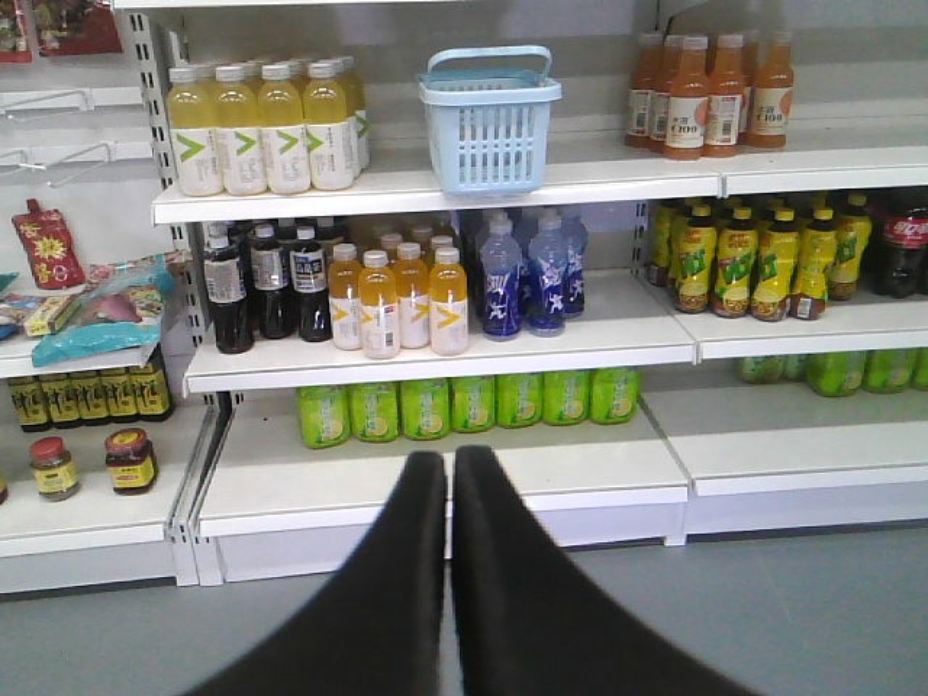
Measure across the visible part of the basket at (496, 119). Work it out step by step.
True size ≈ 16.1 cm
Opposite edges: (428, 123), (548, 117)
Size in pixels = sqrt((548 - 428)^2 + (123 - 117)^2) = 120 px
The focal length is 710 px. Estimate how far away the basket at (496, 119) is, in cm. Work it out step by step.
Distance = focal length * true size / size in pixels = 710 * 16.1 / 120 = 95.3 cm
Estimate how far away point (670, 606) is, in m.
1.27
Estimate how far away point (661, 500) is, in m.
1.35
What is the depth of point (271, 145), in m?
1.01
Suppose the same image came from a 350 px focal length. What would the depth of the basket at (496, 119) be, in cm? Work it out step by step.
Distance = focal length * true size / size in pixels = 350 * 16.1 / 120 = 47.0 cm
